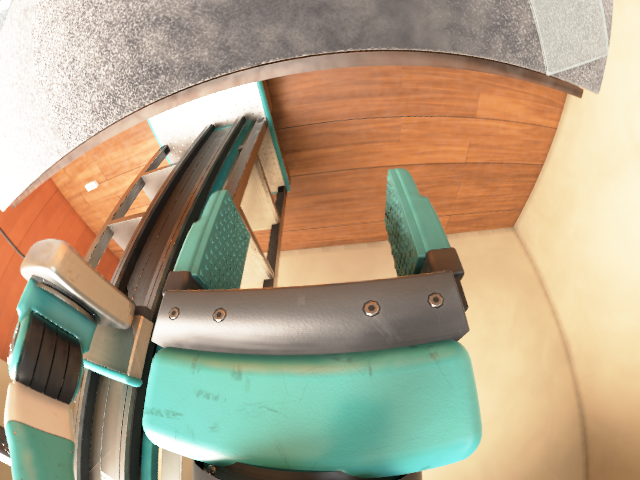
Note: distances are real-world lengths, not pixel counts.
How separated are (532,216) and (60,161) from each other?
7.953 ft

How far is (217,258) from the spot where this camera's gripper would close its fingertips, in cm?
5.5

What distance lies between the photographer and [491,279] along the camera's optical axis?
1.361 metres

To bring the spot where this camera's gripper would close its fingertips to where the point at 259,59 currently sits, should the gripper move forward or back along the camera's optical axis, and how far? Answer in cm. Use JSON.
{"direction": "forward", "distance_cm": 13.3}

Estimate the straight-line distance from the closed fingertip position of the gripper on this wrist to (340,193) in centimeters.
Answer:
127.3

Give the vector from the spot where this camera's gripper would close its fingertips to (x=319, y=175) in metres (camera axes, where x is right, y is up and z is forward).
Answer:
(0.002, 0.322, 1.148)

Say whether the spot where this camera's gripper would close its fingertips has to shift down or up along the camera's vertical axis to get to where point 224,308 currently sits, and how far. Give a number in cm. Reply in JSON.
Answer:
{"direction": "down", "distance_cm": 3.8}

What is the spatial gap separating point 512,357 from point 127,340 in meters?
1.672

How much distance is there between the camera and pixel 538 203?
4.093 ft

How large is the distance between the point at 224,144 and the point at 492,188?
154.4cm

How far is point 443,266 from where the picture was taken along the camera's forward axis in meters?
0.072

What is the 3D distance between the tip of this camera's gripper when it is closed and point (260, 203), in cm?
81.3

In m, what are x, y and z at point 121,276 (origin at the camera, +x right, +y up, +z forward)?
(-0.423, -0.078, 0.407)

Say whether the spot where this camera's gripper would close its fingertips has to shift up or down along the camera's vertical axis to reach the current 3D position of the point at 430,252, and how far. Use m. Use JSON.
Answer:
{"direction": "down", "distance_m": 0.022}

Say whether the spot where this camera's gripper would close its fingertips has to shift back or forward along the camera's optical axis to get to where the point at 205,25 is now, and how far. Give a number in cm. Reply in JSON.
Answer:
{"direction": "forward", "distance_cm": 8.3}

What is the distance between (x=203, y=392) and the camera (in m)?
0.051

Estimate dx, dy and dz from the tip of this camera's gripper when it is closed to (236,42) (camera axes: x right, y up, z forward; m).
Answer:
(-0.104, 0.241, 0.110)

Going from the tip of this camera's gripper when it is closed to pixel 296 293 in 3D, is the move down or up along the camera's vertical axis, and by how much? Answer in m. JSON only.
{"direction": "down", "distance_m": 0.033}

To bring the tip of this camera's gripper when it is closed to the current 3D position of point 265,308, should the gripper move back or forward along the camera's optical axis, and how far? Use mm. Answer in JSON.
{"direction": "back", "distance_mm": 64}

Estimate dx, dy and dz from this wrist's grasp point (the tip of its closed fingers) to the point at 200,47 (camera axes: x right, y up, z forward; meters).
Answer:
(-0.157, 0.242, 0.107)
